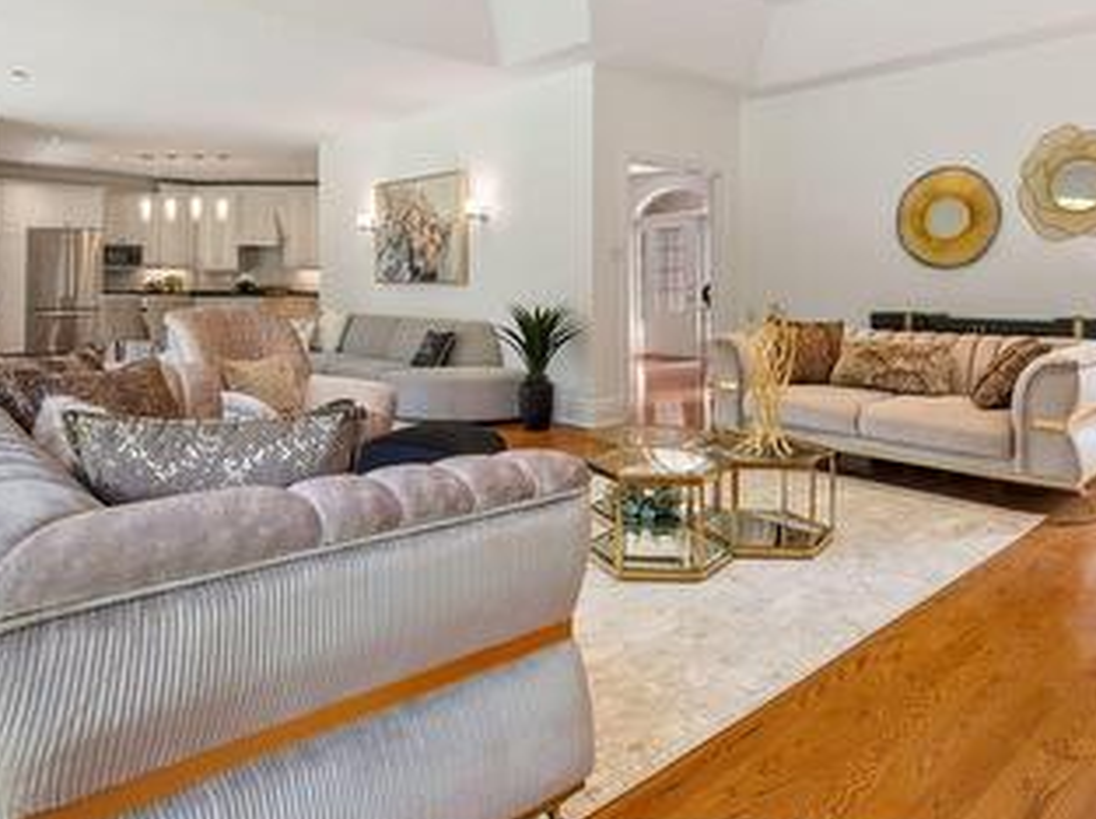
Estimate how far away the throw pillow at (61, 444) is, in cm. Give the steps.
Edges: (89, 403), (61, 466)
Actual span: about 15.3 cm
Apparent span = sqrt((89 - 61)^2 + (466 - 403)^2) = 69 px
Focal length: about 810 px
Distance from the camera = focal length * actual span / apparent span = 810 * 15.3 / 69 = 179.6 cm
